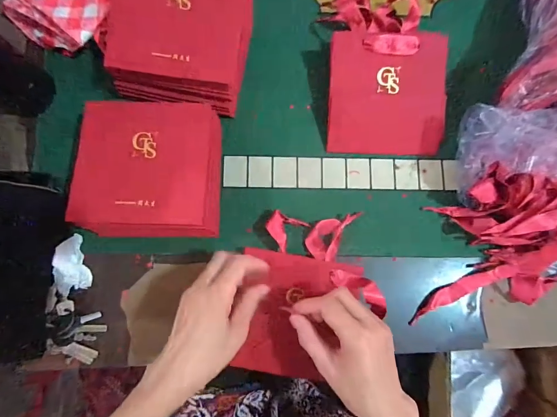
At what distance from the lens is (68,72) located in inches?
16.72

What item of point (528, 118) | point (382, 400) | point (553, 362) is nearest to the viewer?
point (382, 400)

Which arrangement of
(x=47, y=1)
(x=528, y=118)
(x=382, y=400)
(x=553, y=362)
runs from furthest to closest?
(x=553, y=362)
(x=47, y=1)
(x=528, y=118)
(x=382, y=400)

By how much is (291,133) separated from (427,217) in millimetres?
200

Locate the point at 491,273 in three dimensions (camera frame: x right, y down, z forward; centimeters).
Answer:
(25.4, 7.8, 39.3)

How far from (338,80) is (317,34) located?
0.311 feet

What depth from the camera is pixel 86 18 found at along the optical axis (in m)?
0.385

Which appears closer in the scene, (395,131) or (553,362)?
(395,131)

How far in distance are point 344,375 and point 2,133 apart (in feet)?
1.622

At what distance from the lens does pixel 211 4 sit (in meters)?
0.365

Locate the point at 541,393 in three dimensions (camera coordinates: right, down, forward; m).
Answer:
(0.559, 0.395, 0.691)

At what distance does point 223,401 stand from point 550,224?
43.7cm

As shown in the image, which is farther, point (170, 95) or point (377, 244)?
point (377, 244)

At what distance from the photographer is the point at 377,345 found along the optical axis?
0.294 m

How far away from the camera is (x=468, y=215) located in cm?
38.9

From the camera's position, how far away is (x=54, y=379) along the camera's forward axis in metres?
0.785

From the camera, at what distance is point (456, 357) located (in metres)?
0.675

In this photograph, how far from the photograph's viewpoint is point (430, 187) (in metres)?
0.418

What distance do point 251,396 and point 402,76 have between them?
1.546 feet

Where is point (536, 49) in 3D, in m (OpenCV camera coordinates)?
(0.284, -0.174, 0.369)

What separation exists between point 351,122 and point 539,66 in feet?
0.646

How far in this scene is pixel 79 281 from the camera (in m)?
0.368
